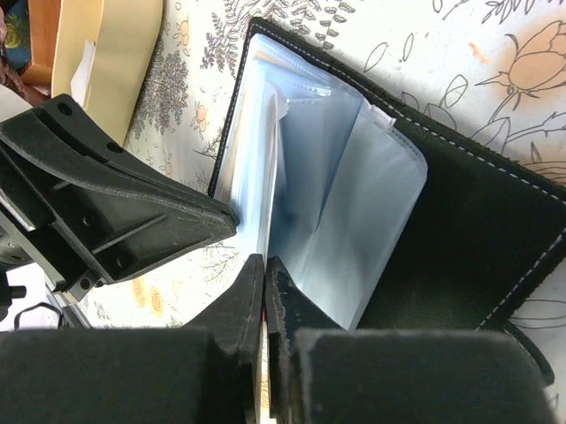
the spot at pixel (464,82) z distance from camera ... 4.7 inches
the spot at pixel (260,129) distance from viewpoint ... 6.5 inches
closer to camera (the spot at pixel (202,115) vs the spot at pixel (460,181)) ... The spot at pixel (460,181)
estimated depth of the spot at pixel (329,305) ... 6.2 inches
